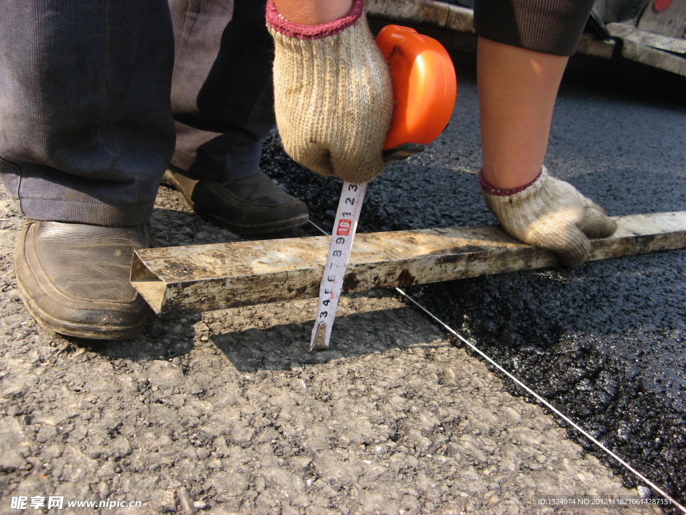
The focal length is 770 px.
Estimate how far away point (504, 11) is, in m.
0.631
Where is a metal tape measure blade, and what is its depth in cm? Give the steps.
Location: (337, 261)
Edge pixels: (317, 349), (354, 184)
Span in pixels = √((354 − 317)² + (349 − 184)²) = 169 px
True span ≈ 13.3 cm
Depth = focal length × true span / span in pixels = 770 × 13.3 / 169 = 60.6 cm
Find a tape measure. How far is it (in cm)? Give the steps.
Location: (402, 141)
Edge pixels: (309, 349), (432, 39)
Span in pixels = √((432 − 309)² + (349 − 39)²) = 334 px
True span ≈ 23.9 cm
Depth = focal length × true span / span in pixels = 770 × 23.9 / 334 = 55.1 cm
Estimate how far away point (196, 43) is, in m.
0.713
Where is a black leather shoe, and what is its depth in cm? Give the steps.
Location: (240, 202)
Edge pixels: (162, 182), (309, 219)
Span in pixels = √((309 − 162)² + (219 − 182)²) = 152 px
True span ≈ 14.8 cm
Depth = focal length × true span / span in pixels = 770 × 14.8 / 152 = 75.0 cm
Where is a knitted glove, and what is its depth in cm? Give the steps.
Location: (549, 217)
Edge pixels: (482, 191), (605, 236)
Span in pixels = √((605 − 482)² + (236 − 191)²) = 131 px
True span ≈ 12.0 cm
Depth = focal length × true span / span in pixels = 770 × 12.0 / 131 = 70.5 cm
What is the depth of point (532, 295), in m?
0.689
